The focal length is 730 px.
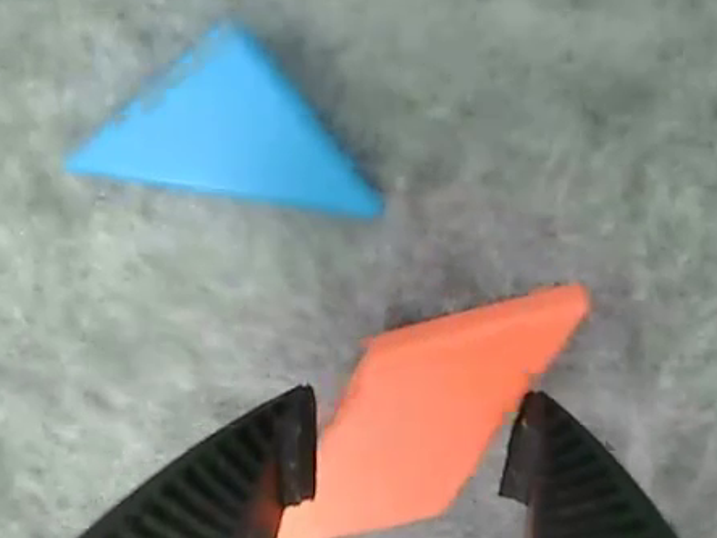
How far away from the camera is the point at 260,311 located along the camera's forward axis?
12.7 centimetres

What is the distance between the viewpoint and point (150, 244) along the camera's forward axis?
0.124 m

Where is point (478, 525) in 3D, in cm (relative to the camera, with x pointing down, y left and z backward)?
(4.9, -2.3, -13.9)

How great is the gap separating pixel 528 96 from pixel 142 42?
0.196 ft

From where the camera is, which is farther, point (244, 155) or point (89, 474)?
point (89, 474)

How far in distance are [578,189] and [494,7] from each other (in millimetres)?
31

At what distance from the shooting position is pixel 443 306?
126 millimetres

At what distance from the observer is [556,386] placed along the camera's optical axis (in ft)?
0.426

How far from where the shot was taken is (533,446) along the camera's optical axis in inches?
4.32

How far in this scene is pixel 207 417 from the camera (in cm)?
13.4

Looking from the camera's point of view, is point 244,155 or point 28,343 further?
point 28,343

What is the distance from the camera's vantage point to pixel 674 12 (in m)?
0.110

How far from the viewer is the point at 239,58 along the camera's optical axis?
107 mm

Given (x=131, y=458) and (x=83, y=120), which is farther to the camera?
(x=131, y=458)

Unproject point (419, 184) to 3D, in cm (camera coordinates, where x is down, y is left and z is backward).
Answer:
(-1.4, -1.0, -12.0)

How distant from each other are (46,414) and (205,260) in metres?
0.044

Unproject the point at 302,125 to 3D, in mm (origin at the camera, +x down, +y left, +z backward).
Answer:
(-21, 8, -109)

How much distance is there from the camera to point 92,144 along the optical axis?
0.363 feet

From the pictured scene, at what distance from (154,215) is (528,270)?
6.3 centimetres

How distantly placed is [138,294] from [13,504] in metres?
0.052
